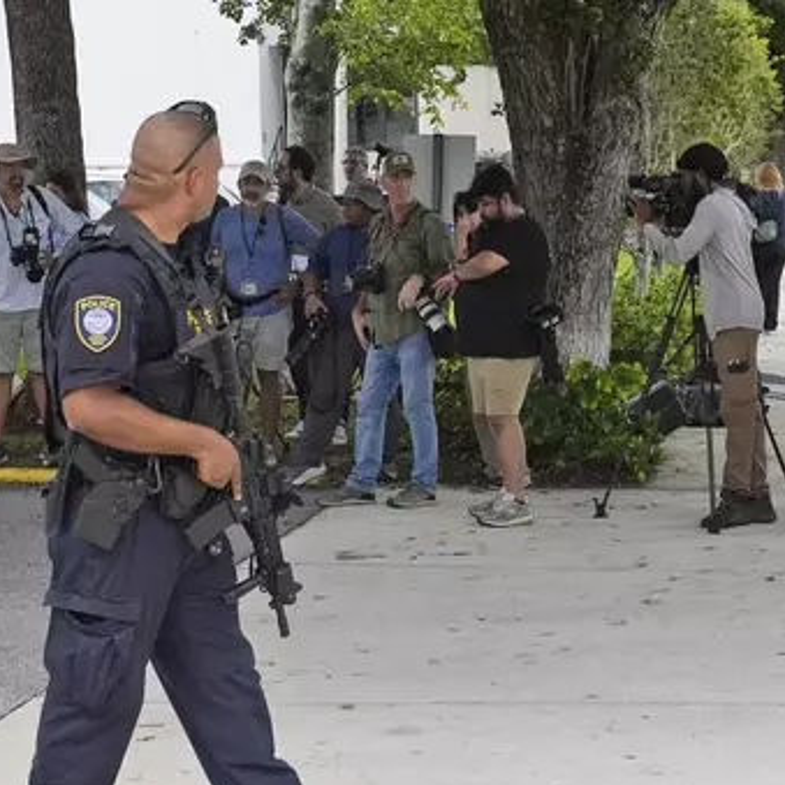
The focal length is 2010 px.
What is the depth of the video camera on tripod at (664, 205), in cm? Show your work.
Edge pixels: (628, 194), (706, 193)
Physical size ~ 37.1 cm
Size in pixels = sqrt((706 - 628)**2 + (194 - 193)**2) = 78 px
Depth = focal length * physical size / size in pixels = 2010 * 37.1 / 78 = 956.0 cm
